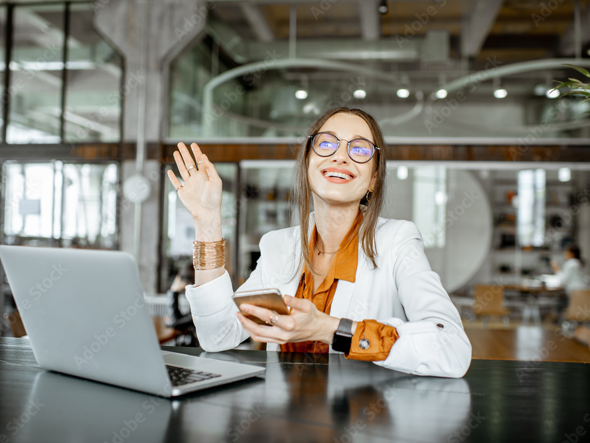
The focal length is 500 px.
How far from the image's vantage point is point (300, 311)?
1.23 m

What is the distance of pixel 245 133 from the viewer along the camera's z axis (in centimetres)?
708

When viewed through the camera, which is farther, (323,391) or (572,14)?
(572,14)

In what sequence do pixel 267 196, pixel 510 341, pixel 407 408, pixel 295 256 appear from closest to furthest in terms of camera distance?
1. pixel 407 408
2. pixel 295 256
3. pixel 510 341
4. pixel 267 196

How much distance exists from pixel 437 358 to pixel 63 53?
755 cm

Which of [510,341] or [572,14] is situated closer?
[510,341]

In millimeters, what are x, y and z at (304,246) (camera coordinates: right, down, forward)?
(35, 94, 1916)

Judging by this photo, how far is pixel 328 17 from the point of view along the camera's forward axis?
7.38 meters

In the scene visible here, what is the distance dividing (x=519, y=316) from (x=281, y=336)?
10.6 metres

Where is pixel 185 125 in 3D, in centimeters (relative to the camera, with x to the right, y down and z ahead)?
(-157, -138, 715)

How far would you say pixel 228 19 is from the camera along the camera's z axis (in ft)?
24.4

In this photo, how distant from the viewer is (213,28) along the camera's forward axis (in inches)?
288

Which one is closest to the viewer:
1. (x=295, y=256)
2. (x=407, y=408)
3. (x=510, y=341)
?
(x=407, y=408)

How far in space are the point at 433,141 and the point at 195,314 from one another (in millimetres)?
5720

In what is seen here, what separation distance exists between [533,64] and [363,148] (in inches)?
200

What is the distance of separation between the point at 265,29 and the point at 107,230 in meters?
3.72

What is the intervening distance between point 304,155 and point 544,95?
20.1ft

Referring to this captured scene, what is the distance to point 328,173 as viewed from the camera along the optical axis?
1.82 meters

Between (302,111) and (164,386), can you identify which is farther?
(302,111)

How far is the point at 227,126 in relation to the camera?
7116 mm

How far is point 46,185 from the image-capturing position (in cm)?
702

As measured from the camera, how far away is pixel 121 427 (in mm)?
851

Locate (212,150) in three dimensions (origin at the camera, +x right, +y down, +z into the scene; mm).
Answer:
(-1158, -990, 6962)
